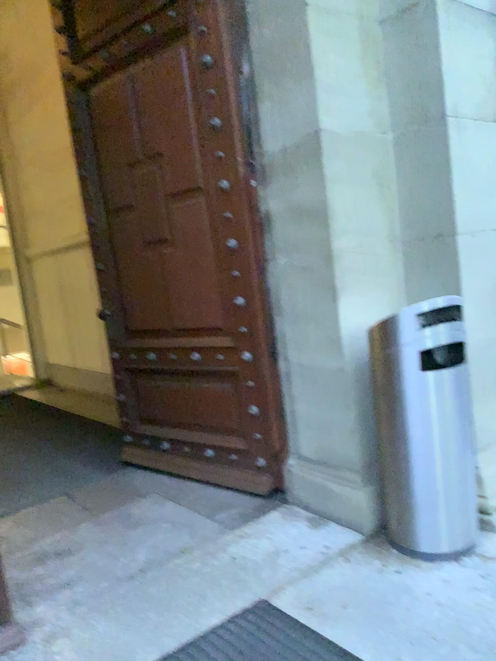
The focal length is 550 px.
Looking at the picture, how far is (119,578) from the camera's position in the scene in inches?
91.5

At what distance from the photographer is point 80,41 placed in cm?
352

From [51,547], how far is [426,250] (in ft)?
7.57

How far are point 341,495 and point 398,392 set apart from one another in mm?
656

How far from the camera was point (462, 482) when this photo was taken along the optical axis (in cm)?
219

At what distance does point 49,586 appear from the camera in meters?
2.33

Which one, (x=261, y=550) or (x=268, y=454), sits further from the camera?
(x=268, y=454)

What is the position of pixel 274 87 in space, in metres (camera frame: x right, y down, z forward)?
(0.12, -1.09, 2.53)

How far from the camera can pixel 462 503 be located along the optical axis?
220 centimetres

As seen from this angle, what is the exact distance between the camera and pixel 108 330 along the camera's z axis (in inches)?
151

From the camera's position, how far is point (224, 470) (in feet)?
10.6

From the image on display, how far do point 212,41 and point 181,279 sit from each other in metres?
1.27

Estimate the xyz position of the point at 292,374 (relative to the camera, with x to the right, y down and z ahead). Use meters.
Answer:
(0.23, 0.26, 2.79)

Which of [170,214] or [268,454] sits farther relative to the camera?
[170,214]

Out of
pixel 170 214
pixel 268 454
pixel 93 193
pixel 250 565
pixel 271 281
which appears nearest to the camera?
pixel 250 565

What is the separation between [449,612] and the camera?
1891 millimetres

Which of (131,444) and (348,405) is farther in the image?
(131,444)

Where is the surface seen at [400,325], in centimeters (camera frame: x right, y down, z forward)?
(59, 1, 212)

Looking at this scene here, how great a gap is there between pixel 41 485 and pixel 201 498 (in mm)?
1214

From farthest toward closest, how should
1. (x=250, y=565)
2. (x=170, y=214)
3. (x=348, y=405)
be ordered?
(x=170, y=214)
(x=348, y=405)
(x=250, y=565)

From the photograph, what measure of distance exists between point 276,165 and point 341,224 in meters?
0.46

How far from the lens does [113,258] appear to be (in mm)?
3660

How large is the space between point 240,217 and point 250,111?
0.52 m
